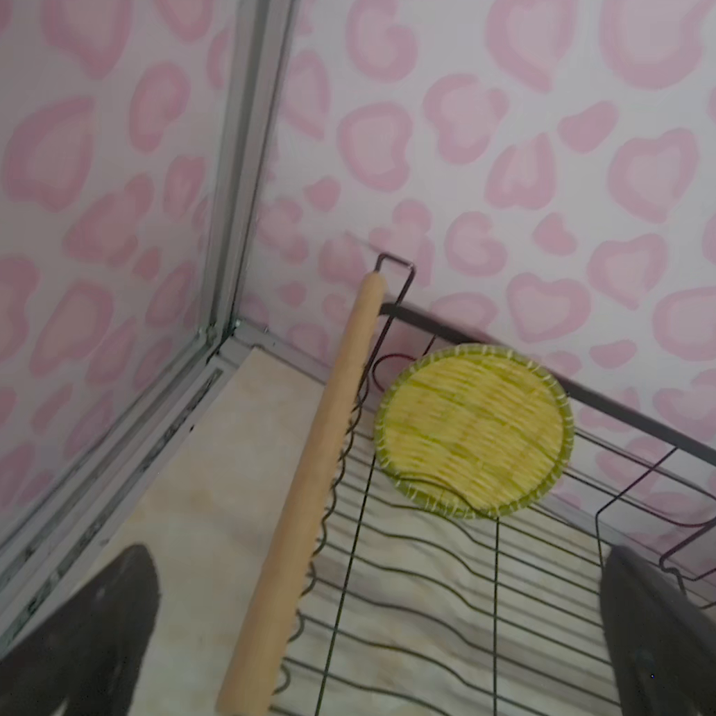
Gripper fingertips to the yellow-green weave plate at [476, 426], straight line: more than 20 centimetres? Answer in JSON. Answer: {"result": true}
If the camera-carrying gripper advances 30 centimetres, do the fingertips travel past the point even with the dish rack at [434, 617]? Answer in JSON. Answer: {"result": true}
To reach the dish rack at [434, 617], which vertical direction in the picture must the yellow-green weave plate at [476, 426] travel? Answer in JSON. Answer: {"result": "down"}
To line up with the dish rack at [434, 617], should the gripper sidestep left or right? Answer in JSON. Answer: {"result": "right"}
